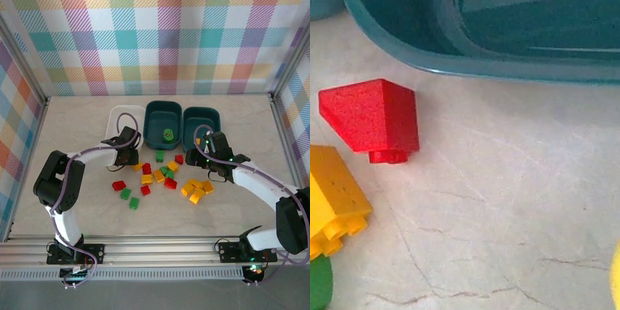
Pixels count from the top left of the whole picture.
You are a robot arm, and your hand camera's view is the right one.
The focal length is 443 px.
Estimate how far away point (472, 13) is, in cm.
19.7
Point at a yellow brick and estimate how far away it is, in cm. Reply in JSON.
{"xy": [310, 200], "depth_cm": 18.2}
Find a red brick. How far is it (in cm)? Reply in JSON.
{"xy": [374, 116], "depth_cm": 17.7}
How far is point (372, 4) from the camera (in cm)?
15.2
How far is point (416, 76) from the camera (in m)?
0.21
